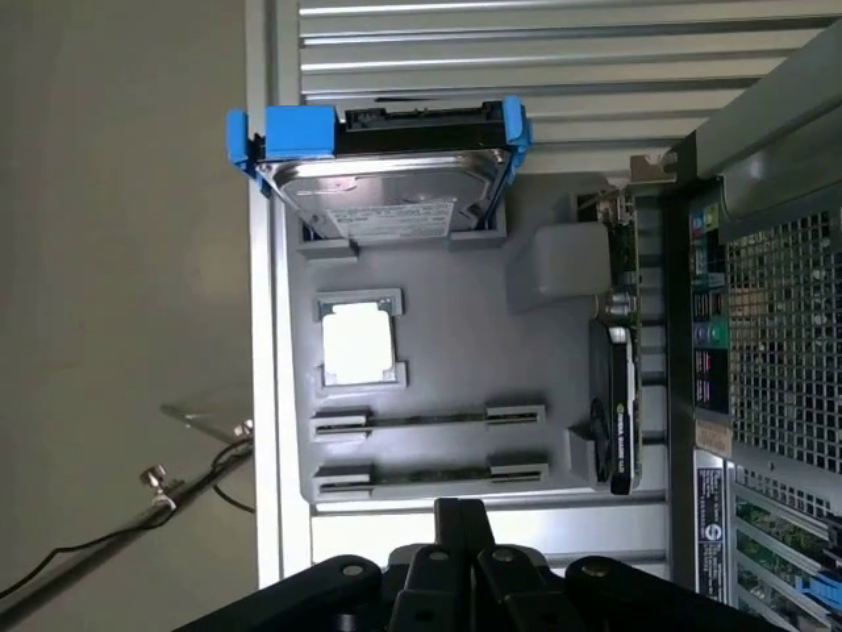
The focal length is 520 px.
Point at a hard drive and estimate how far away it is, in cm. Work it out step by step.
Position in the image: (378, 177)
Opposite edges: (254, 178), (516, 168)
Size in pixels = √((516 − 254)² + (178 − 168)²) = 262 px
Physical size ≈ 10.8 cm
Distance = focal length × physical size ÷ size in pixels = 520 × 10.8 ÷ 262 = 21.4 cm
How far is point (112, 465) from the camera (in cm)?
117.7
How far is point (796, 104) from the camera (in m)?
0.215
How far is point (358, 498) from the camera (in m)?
0.316
